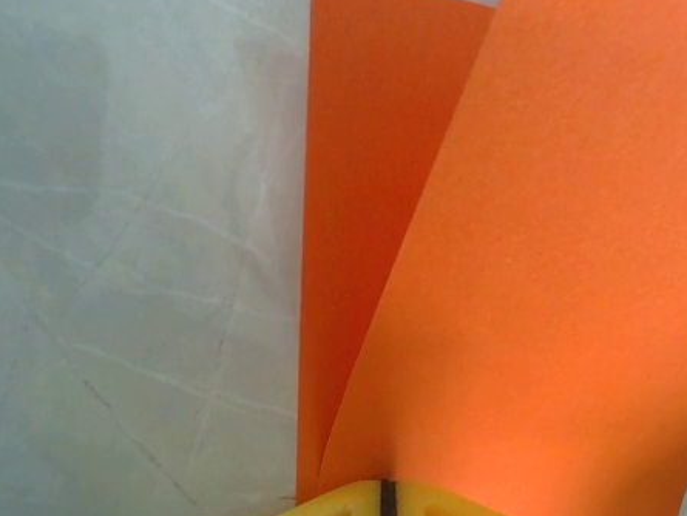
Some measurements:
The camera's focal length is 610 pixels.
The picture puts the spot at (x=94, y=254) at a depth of 6.7 cm.
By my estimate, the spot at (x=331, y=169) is 7.9 cm from the camera.
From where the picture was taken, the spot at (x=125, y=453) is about 7.2 cm away.
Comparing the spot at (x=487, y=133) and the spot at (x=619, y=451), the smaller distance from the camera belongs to the spot at (x=487, y=133).
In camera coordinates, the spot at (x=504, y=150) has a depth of 9.1 cm.
